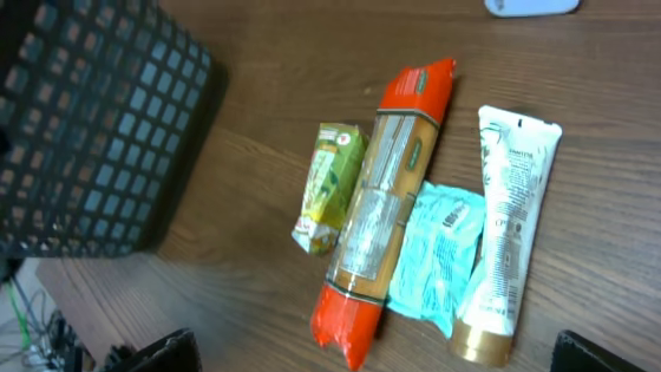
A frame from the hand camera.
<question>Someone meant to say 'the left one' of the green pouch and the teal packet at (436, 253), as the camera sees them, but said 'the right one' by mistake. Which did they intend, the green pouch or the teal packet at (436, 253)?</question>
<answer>The green pouch.</answer>
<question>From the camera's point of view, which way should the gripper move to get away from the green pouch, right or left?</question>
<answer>Right.</answer>
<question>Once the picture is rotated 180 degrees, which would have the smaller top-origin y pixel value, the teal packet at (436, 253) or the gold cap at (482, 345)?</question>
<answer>The gold cap.</answer>
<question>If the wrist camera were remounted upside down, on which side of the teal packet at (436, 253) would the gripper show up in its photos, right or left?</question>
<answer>Right.</answer>
